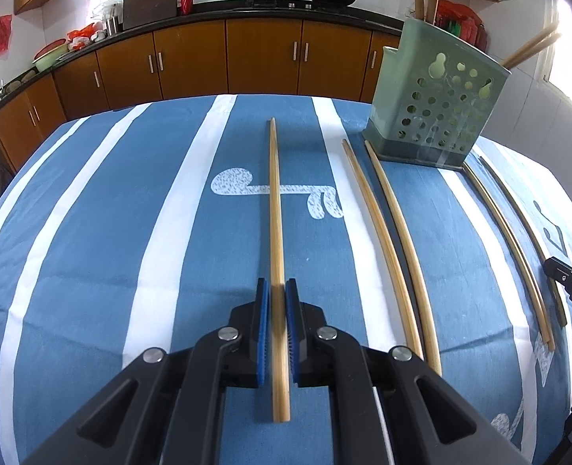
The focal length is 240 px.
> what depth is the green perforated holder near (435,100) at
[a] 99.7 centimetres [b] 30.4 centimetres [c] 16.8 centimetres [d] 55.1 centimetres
c
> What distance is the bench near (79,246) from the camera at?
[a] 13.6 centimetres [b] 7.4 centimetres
a
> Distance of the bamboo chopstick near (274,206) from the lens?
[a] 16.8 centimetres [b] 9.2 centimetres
a
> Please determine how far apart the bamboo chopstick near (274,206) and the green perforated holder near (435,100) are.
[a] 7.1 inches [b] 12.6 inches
a
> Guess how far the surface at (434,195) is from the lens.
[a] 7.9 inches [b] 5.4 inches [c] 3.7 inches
a
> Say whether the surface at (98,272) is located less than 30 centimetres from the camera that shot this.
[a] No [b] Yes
b
